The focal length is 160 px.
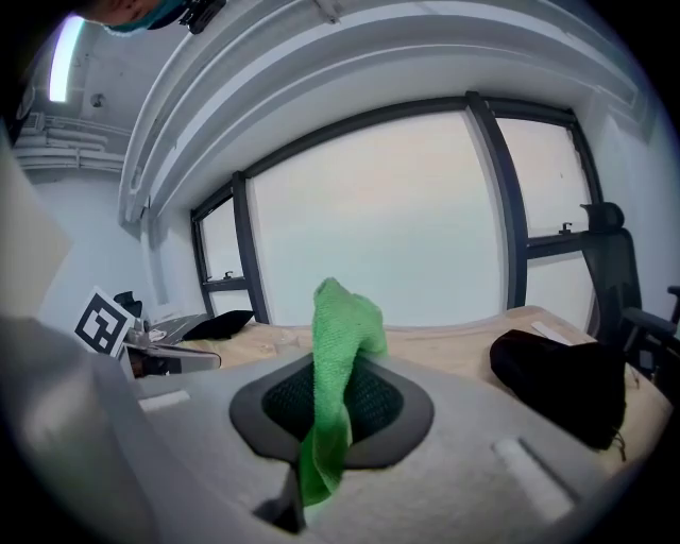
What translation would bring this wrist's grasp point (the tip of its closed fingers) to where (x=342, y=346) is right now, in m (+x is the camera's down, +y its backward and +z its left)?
(-0.012, 0.027, -0.010)

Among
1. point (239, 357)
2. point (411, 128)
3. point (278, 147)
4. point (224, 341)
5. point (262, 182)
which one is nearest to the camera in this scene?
point (239, 357)

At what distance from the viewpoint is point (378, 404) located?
63 millimetres

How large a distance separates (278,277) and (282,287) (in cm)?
7.4

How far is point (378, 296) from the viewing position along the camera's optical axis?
88.0cm

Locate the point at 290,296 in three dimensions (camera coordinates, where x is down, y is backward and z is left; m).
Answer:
(0.197, -1.119, 0.333)

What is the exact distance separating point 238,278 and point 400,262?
1.238 metres

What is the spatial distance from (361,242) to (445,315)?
0.610 meters

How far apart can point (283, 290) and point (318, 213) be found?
0.604 meters

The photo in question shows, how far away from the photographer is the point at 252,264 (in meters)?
1.133

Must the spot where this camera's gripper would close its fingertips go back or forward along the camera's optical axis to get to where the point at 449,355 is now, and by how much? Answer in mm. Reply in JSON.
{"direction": "forward", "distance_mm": 190}

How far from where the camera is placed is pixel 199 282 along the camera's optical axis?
57.15 inches

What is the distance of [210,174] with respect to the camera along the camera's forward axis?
0.915 m

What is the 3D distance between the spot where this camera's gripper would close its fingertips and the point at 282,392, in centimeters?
5.1

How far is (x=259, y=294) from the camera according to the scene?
116.9 cm

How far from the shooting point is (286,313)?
1.168 m

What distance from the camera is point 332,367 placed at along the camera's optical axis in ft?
0.252

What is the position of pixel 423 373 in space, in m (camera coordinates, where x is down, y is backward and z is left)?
(0.050, -0.064, -0.041)

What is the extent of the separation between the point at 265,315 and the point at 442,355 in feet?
4.001

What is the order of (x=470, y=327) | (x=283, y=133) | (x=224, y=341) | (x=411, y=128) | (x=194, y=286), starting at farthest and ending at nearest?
1. (x=194, y=286)
2. (x=283, y=133)
3. (x=411, y=128)
4. (x=224, y=341)
5. (x=470, y=327)

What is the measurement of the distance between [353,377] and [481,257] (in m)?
0.919

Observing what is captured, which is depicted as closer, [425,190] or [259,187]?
[425,190]

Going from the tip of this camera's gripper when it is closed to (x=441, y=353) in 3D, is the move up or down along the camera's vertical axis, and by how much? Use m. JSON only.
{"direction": "down", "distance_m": 0.144}

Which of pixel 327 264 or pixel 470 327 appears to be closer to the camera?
pixel 470 327

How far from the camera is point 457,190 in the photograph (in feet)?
2.084

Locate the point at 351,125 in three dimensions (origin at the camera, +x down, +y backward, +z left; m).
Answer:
(-0.800, -0.717, -0.079)

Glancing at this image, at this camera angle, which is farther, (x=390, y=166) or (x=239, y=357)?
(x=390, y=166)
